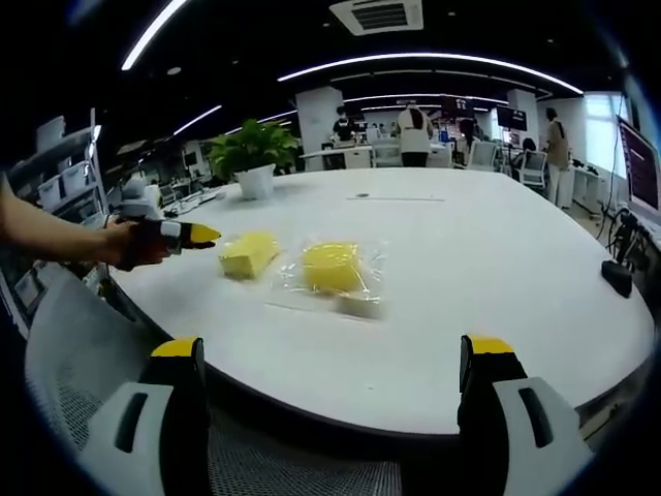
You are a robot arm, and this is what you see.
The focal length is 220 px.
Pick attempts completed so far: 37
[request] The point at 464,371 closer than 180 millimeters to the lens?
[reply] Yes.
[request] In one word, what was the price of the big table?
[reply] Unknown
[request] Tell me the distance between the camera and the smaller yellow block at 333,268. Roughly is fine.
[reply] Roughly 267 millimeters.
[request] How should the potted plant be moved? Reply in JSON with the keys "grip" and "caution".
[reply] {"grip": "hold the pot firmly by its sides", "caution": "keep it upright and don't pull on the leaves"}
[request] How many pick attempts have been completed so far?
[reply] 37 pick attempts
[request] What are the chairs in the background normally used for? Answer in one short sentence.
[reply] They are normally used for sitting on.
[request] Out of the point at 230,346 and the white table at 496,258, which one is the farther away?
[reply] The white table at 496,258.
